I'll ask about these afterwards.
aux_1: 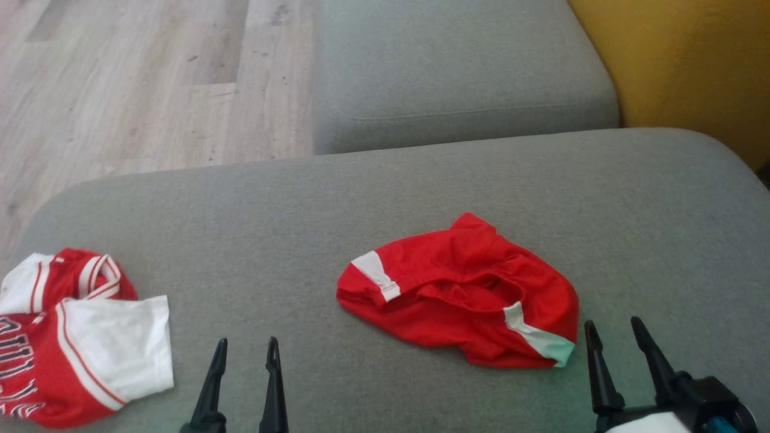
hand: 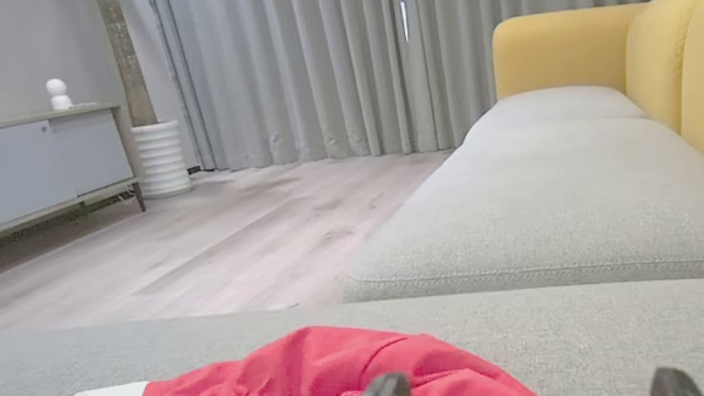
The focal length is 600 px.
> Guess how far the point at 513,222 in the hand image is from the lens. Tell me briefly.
Around 2.4 feet.
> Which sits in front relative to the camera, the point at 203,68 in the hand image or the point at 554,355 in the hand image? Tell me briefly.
The point at 554,355 in the hand image, I think.
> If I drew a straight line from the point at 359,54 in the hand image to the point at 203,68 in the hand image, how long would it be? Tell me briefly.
About 3.2 feet, straight-line.
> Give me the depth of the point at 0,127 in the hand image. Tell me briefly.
About 8.6 feet from the camera.
